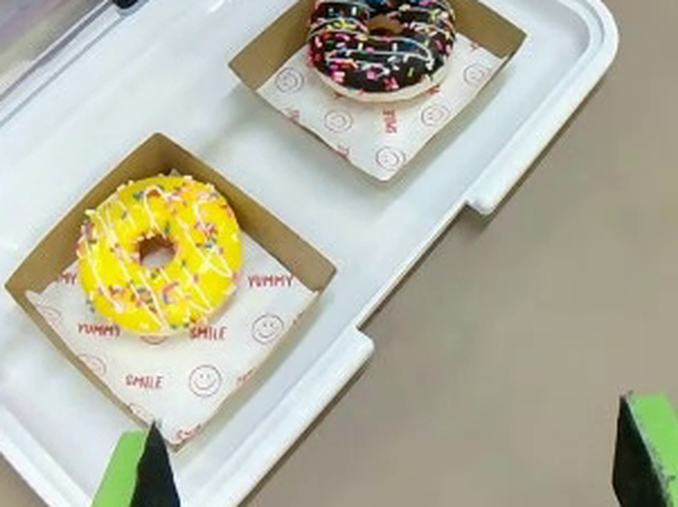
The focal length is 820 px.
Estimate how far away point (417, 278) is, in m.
0.47
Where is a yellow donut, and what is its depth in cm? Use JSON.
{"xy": [183, 215], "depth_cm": 44.2}
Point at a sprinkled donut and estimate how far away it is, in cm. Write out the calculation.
Position in the image: (384, 28)
Edges: (309, 36), (453, 36)
Apparent size = 453 - 309 = 144 px
Real size ≈ 9.0 cm
Depth = focal length * real size / apparent size = 820 * 9.0 / 144 = 51.2 cm
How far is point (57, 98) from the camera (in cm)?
52.1
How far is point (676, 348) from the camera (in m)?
0.44
